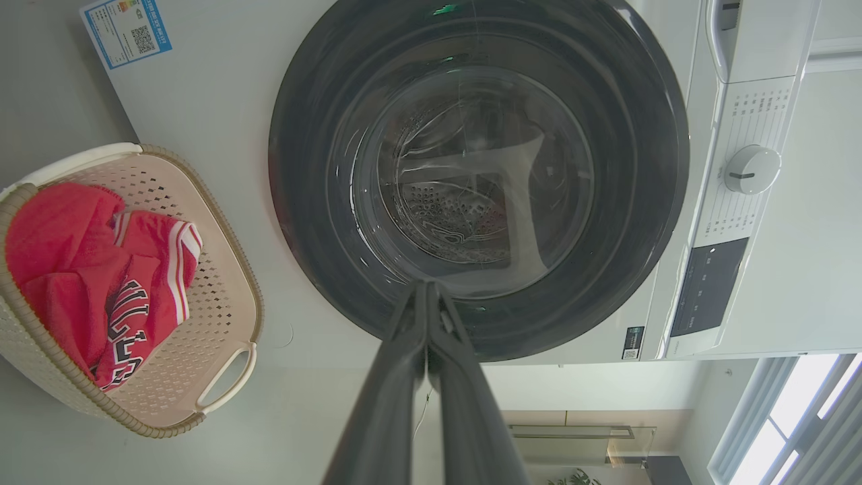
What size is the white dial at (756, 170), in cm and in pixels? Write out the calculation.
Real size ~ 5.6 cm
Opposite edges: (729, 163), (777, 176)
Size in pixels = sqrt((777 - 729)**2 + (176 - 163)**2) = 50 px
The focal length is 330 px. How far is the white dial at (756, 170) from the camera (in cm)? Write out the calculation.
Distance from the camera = focal length * real size / size in pixels = 330 * 5.6 / 50 = 37.0 cm
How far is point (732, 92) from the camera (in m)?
0.321
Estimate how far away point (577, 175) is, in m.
0.367
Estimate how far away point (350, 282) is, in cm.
43.9
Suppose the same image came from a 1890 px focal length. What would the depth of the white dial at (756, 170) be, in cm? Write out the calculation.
Distance from the camera = focal length * real size / size in pixels = 1890 * 5.6 / 50 = 211.7 cm
